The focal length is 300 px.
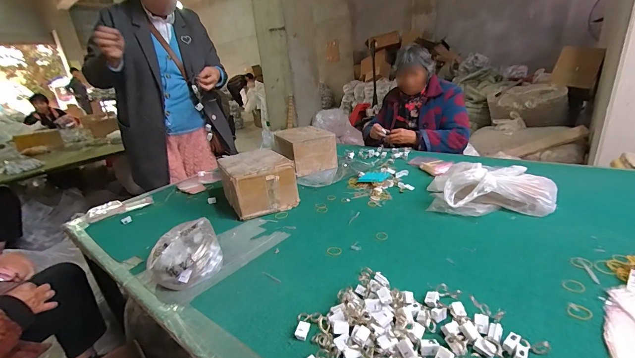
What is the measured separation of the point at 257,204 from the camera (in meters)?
0.946

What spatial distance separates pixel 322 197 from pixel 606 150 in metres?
1.914

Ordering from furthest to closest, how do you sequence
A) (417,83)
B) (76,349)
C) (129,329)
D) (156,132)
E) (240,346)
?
(417,83)
(156,132)
(129,329)
(76,349)
(240,346)

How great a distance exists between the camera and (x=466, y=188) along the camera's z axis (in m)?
0.855

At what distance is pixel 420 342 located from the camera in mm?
456

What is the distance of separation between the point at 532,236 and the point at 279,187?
0.685 m

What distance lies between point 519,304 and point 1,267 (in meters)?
1.139

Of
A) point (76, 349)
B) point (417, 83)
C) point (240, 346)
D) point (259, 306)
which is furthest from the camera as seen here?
point (417, 83)

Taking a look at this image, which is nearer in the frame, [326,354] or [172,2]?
[326,354]

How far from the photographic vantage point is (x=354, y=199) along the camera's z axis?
1002mm

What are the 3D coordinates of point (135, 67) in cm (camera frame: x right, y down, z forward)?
(-69.2, -42.4, 114.2)

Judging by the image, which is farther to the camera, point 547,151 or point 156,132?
point 547,151

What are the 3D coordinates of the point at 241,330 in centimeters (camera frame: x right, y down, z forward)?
(-13.8, 27.4, 54.3)

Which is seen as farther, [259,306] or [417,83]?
[417,83]

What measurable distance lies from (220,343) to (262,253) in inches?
10.18

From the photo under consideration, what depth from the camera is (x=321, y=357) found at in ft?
1.487

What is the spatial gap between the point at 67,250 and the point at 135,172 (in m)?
0.564

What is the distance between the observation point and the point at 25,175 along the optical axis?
1909 mm

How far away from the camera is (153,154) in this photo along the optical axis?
1432mm

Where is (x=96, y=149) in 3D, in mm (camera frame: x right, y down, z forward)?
(-1676, -228, 2275)

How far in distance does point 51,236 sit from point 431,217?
2637mm

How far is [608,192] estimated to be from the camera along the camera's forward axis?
87.3cm

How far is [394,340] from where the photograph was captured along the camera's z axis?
452mm
